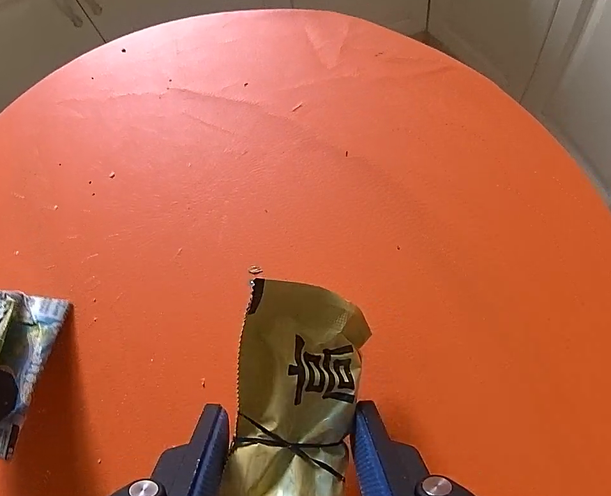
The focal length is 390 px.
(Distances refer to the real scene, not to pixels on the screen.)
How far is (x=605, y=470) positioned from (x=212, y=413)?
0.530 feet

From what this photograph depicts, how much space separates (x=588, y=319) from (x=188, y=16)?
88.5 centimetres

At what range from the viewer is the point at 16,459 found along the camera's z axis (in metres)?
0.146

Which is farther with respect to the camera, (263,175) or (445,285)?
(263,175)

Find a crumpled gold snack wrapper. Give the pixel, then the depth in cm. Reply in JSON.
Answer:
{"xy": [301, 340], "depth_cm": 10.5}

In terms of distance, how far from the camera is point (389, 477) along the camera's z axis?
74 millimetres

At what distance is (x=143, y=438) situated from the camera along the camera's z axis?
14.3cm

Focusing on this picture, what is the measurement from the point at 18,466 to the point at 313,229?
0.199 m

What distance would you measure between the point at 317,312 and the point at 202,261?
80mm

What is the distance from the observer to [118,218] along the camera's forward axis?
189 mm

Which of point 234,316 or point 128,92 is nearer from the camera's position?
point 234,316

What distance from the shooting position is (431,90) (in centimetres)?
19.2

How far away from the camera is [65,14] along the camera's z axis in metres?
0.569

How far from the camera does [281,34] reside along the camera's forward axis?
0.226 m

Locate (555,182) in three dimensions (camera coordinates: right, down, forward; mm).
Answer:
(121, -37, 163)

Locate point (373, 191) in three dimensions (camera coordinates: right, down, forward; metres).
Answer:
(0.030, -0.025, 0.172)

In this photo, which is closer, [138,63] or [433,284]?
[433,284]

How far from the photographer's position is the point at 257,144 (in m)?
0.192
